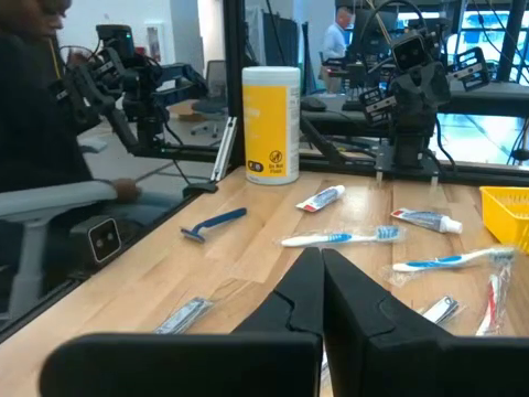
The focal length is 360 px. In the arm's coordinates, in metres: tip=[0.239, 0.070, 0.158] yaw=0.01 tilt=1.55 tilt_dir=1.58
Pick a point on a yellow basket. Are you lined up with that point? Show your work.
Yellow basket: pixel (508, 215)
Spot straight below the gripper: below the picture
Offset right in the picture ≈ 0.264 m
Offset up in the picture ≈ 0.316 m
Picture right, in the arm's axes = (cos(yaw), sin(yaw)) = (cos(0.01), sin(0.01)) = (1.000, 0.010)
Picture up, in the arm's axes = (-sin(yaw), cos(yaw)) = (-0.010, 1.000)
Move = offset right × picture right + offset up × picture up = 0.264 × (1.000, 0.010) + 0.316 × (-0.010, 1.000) = (0.261, 0.319) m
Goal = tip + move = (0.239, 0.070) + (0.261, 0.319) = (0.500, 0.389) m
Length of the move = √(0.261² + 0.319²) = 0.412 m
Lined up (within 0.02 m)? 0.412 ≥ 0.02, so no
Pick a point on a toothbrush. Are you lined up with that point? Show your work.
Toothbrush: pixel (388, 233)
Spot straight below the gripper: below the picture
Offset right in the picture ≈ 0.127 m
Offset up in the picture ≈ 0.355 m
Picture right, in the arm's axes = (cos(yaw), sin(yaw)) = (cos(0.01), sin(0.01)) = (1.000, 0.010)
Picture up, in the arm's axes = (-sin(yaw), cos(yaw)) = (-0.010, 1.000)
Move = offset right × picture right + offset up × picture up = 0.127 × (1.000, 0.010) + 0.355 × (-0.010, 1.000) = (0.123, 0.356) m
Goal = tip + move = (0.239, 0.070) + (0.123, 0.356) = (0.362, 0.426) m
Length of the move = √(0.123² + 0.356²) = 0.377 m
Lined up (within 0.02 m)? 0.377 ≥ 0.02, so no
